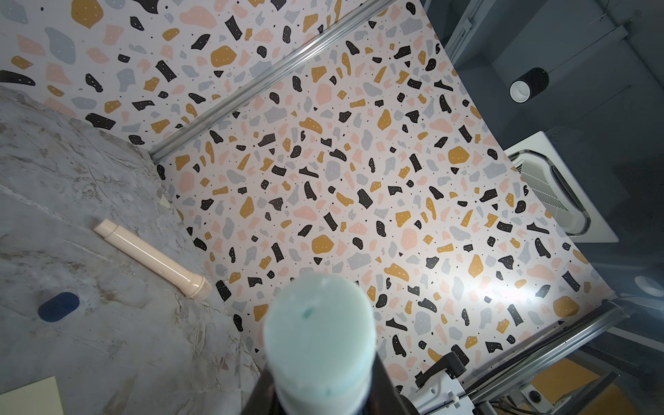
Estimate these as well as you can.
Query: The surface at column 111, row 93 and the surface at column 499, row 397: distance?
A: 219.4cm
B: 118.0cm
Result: B: 118.0cm
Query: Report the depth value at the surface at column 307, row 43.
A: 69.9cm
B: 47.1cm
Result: A: 69.9cm
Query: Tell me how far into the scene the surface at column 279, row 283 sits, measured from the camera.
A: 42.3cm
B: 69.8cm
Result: B: 69.8cm
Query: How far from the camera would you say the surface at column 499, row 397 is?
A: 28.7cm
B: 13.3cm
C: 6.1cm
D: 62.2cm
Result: D: 62.2cm
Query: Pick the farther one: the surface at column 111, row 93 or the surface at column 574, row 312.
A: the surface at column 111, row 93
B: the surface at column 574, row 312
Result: B: the surface at column 574, row 312
